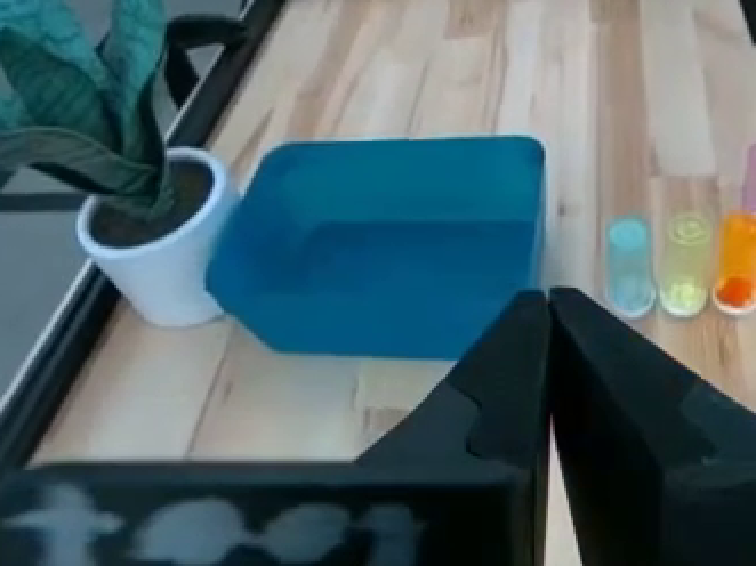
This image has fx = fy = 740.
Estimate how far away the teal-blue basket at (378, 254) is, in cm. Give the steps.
Physical size ~ 13.4 cm
Edges: (375, 142), (375, 354)
Size in pixels = 354 - 142 = 212 px
Distance from the camera = focal length * physical size / size in pixels = 740 * 13.4 / 212 = 46.8 cm
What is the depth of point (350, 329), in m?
0.411
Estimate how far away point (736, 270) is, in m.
0.395
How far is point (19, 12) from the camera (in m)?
0.391
